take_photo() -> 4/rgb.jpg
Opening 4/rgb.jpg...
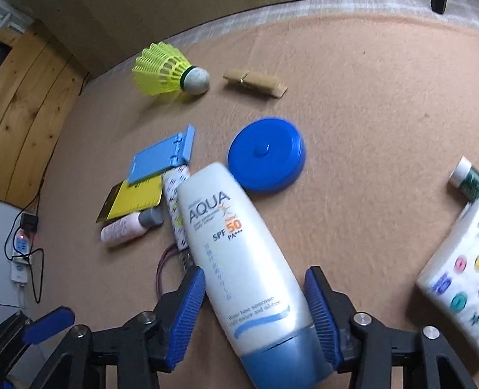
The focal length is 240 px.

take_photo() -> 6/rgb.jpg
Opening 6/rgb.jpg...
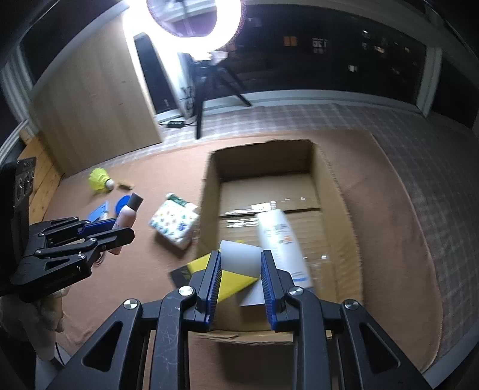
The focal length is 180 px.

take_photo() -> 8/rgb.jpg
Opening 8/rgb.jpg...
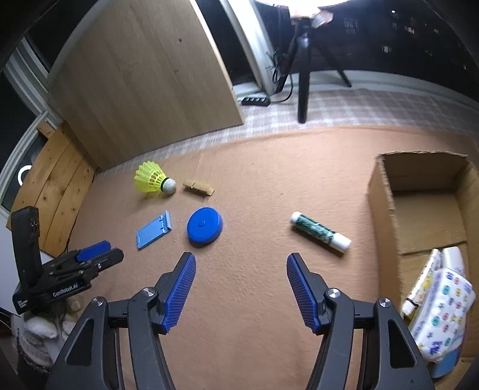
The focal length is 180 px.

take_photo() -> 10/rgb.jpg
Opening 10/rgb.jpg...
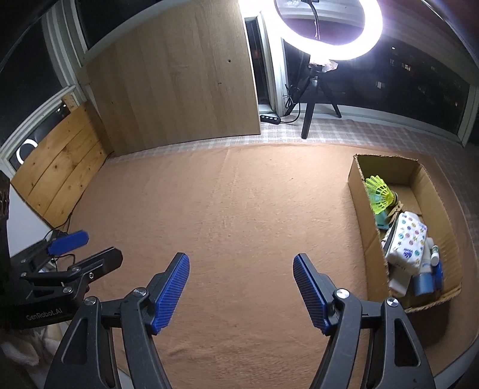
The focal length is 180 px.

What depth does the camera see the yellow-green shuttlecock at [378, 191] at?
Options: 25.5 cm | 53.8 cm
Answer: 25.5 cm
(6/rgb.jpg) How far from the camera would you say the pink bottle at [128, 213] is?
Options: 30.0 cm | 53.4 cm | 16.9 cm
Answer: 16.9 cm
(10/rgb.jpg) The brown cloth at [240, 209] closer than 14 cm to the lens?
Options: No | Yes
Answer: No
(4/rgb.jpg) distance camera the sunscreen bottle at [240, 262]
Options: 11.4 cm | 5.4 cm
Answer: 11.4 cm
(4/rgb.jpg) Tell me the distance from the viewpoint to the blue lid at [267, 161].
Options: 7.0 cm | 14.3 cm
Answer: 14.3 cm
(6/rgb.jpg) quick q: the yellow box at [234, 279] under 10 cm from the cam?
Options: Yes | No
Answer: No
